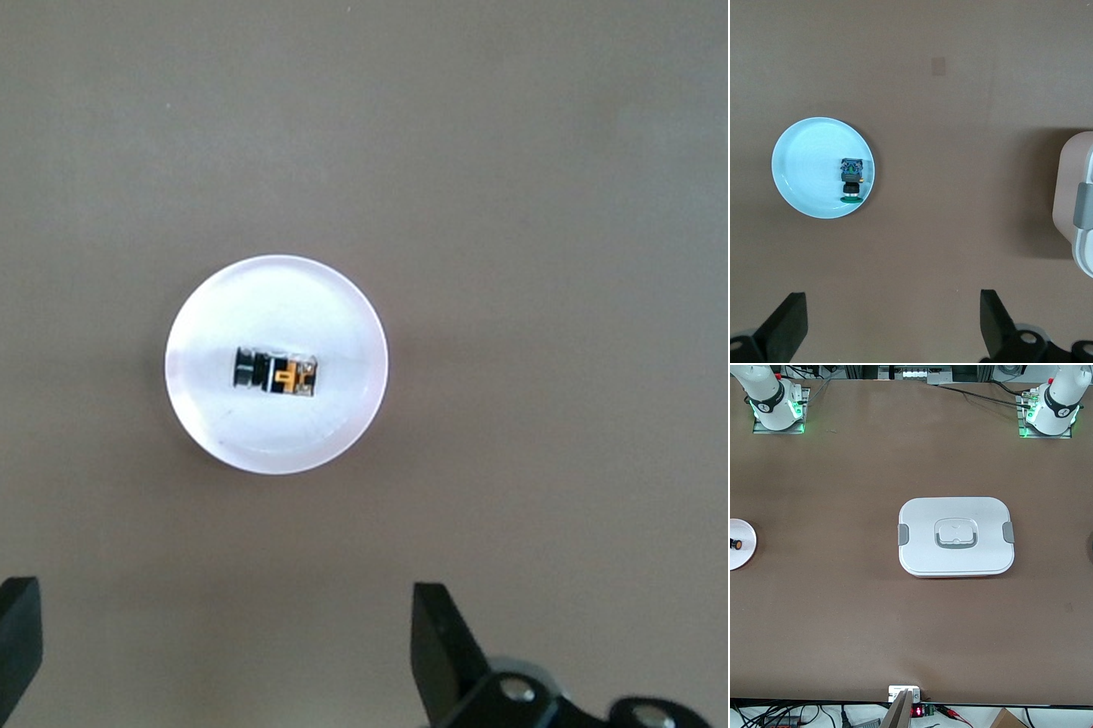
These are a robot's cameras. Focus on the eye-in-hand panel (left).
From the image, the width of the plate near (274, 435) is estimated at 18.8 cm.
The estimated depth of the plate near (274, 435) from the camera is 55.3 cm.
